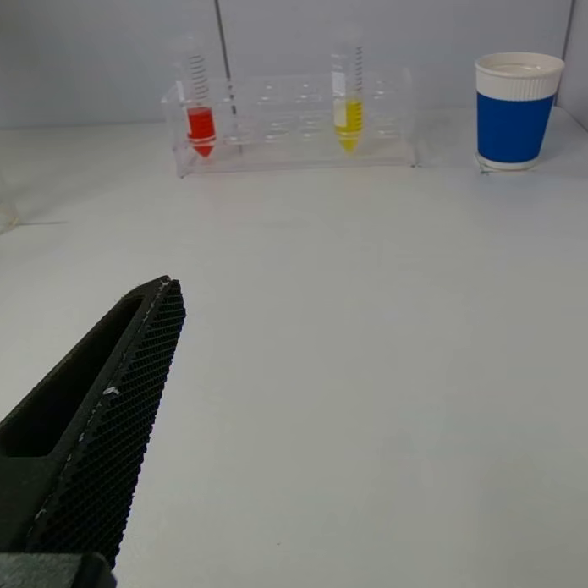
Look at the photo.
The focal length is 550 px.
Width-wise, the blue-and-white cup at pixel column 519, row 77 comes in at 6 centimeters.
In real life, the blue-and-white cup at pixel column 519, row 77 is about 11 centimeters long.
